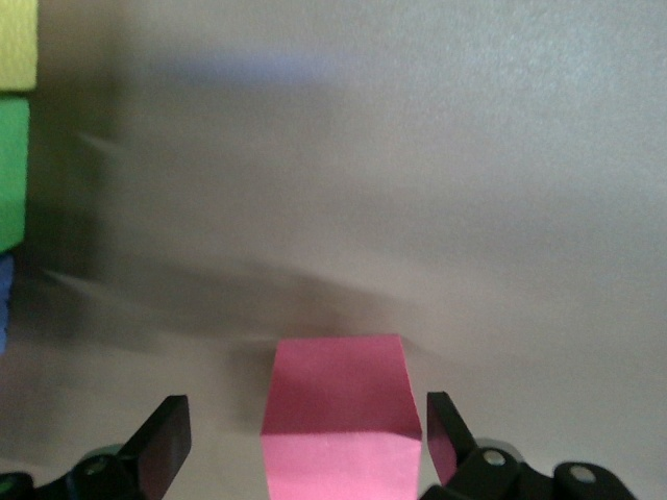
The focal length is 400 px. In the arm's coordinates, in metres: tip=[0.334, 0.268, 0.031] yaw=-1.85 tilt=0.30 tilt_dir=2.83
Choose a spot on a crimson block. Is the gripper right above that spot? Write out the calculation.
Crimson block: at (339, 418)
Going straight down, the gripper lands at: (309, 398)
Gap right in the picture ≈ 0.012 m
Gap up in the picture ≈ -0.002 m
Picture right, in the arm's axes = (cos(yaw), sin(yaw)) = (cos(-1.85), sin(-1.85)) = (-0.276, -0.961)
Picture up, in the arm's axes = (-sin(yaw), cos(yaw)) = (0.961, -0.276)
Move = gap right × picture right + gap up × picture up = 0.012 × (-0.276, -0.961) + (-0.002) × (0.961, -0.276) = (-0.005, -0.011) m
Target = tip + move = (0.334, 0.268) + (-0.005, -0.011) = (0.329, 0.257) m
Length of the move = √((-0.005)² + (-0.011)²) = 0.012 m
Lined up (within 0.02 m)? 0.012 < 0.02, so yes
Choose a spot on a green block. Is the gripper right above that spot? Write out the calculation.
Green block: at (14, 168)
Going straight down, the gripper lands at: (309, 398)
Gap right in the picture ≈ -0.113 m
Gap up in the picture ≈ 0.089 m
Picture right, in the arm's axes = (cos(yaw), sin(yaw)) = (cos(-1.85), sin(-1.85)) = (-0.276, -0.961)
Picture up, in the arm's axes = (-sin(yaw), cos(yaw)) = (0.961, -0.276)
Move = gap right × picture right + gap up × picture up = -0.113 × (-0.276, -0.961) + 0.089 × (0.961, -0.276) = (0.117, 0.084) m
Target = tip + move = (0.334, 0.268) + (0.117, 0.084) = (0.451, 0.352) m
Length of the move = √(0.117² + 0.084²) = 0.144 m
Lined up (within 0.02 m)? 0.144 ≥ 0.02, so no
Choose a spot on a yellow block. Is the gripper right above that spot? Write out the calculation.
Yellow block: at (18, 42)
Going straight down, the gripper lands at: (309, 398)
Gap right in the picture ≈ -0.096 m
Gap up in the picture ≈ 0.132 m
Picture right, in the arm's axes = (cos(yaw), sin(yaw)) = (cos(-1.85), sin(-1.85)) = (-0.276, -0.961)
Picture up, in the arm's axes = (-sin(yaw), cos(yaw)) = (0.961, -0.276)
Move = gap right × picture right + gap up × picture up = -0.096 × (-0.276, -0.961) + 0.132 × (0.961, -0.276) = (0.153, 0.056) m
Target = tip + move = (0.334, 0.268) + (0.153, 0.056) = (0.487, 0.324) m
Length of the move = √(0.153² + 0.056²) = 0.163 m
Lined up (within 0.02 m)? 0.163 ≥ 0.02, so no
